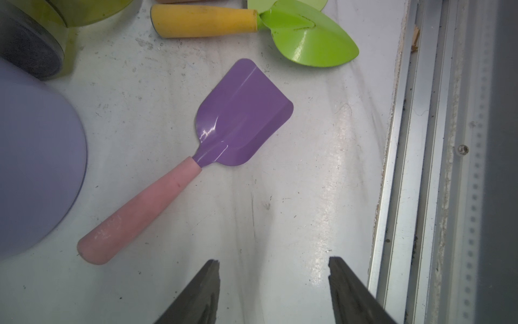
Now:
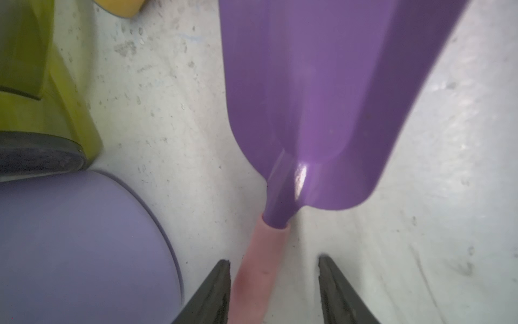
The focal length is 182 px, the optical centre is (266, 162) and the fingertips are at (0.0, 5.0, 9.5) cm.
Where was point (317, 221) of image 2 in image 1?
[214, 173]
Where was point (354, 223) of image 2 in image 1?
[232, 177]
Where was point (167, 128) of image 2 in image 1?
[146, 93]
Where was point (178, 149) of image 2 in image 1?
[147, 107]
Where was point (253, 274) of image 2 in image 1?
[171, 183]
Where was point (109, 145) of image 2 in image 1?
[81, 78]
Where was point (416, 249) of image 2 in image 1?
[253, 194]
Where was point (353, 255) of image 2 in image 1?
[226, 194]
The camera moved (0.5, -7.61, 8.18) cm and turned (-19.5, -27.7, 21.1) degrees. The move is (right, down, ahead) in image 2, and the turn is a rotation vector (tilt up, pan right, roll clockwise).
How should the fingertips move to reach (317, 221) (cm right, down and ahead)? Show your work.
Same point in image 1: (214, 173)
Lens distortion: small
Corrected for the turn = (214, 173) rotated by (19.5, 27.7, -21.1) degrees = (298, 112)
Parallax in y = 112 − 221 = -109 px
Pixels from centre = 112 − 162 = -50 px
Depth = (focal length × move down − pixels from centre × move ahead) ÷ parallax = (182 × (-7.61) − (-50) × 8.18) ÷ (-109) = (-1385.02 − (-409)) ÷ (-109) = -976.02 ÷ (-109) = 9.0 cm
Right of the camera ≈ 2.5 cm
Down from the camera ≈ 2.7 cm
Offset = (right, down, depth) − fingertips = (2.5, 2.7, 9.0) − (0.0, 5.0, 9.5) = (2.5, -2.3, -0.5) cm
Between the fingers? no
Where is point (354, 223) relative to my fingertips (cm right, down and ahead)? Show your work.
Same point in image 1: (232, 177)
Lens distortion: small
Corrected for the turn = (232, 177) rotated by (19.5, 27.7, -21.1) degrees = (317, 109)
Parallax in y = 109 − 223 = -114 px
Pixels from centre = 109 − 162 = -53 px
Depth = (focal length × move down − pixels from centre × move ahead) ÷ parallax = (182 × (-7.61) − (-53) × 8.18) ÷ (-114) = (-1385.02 − (-433.54)) ÷ (-114) = -951.48 ÷ (-114) = 8.3 cm
Right of the camera ≈ 4.0 cm
Down from the camera ≈ 2.6 cm
Offset = (right, down, depth) − fingertips = (4.0, 2.6, 8.3) − (0.0, 5.0, 9.5) = (4.0, -2.4, -1.2) cm
Between the fingers? no
